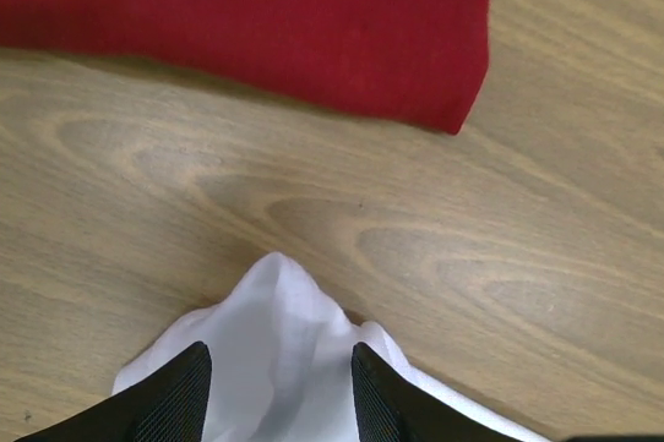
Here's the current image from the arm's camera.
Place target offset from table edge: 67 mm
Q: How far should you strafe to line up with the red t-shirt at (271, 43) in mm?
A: left by 2
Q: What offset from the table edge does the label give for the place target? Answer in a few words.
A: 67 mm
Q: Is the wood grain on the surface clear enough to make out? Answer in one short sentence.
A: Yes, the wood grain pattern can be made out.
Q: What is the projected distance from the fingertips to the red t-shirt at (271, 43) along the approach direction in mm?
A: 70
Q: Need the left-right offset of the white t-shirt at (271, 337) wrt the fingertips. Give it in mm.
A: left by 3
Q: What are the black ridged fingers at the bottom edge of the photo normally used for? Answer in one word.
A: Gripping
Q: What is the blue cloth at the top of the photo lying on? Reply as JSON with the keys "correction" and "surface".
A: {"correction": "The cloth at the top is red, not blue", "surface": "wood-grain surface"}
